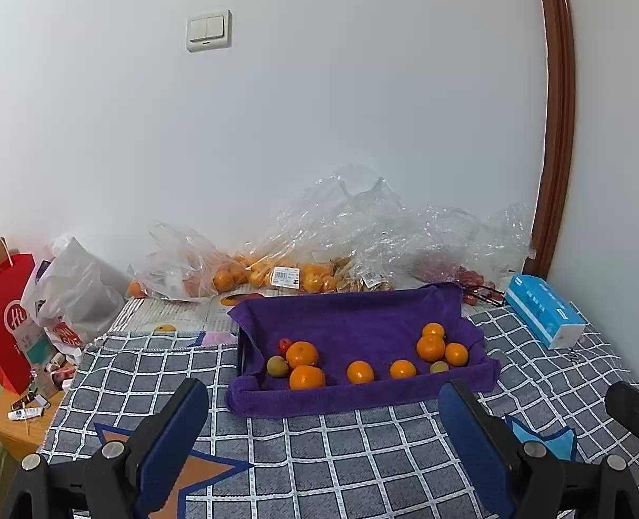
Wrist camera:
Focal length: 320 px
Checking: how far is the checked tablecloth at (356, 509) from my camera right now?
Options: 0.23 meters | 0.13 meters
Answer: 0.23 meters
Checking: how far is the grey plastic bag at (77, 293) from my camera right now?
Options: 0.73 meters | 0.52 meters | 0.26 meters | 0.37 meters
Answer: 0.52 meters
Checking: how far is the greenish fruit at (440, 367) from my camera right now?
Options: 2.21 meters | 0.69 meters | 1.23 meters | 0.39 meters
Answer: 0.39 meters
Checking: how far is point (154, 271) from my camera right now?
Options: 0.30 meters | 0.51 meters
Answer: 0.51 meters
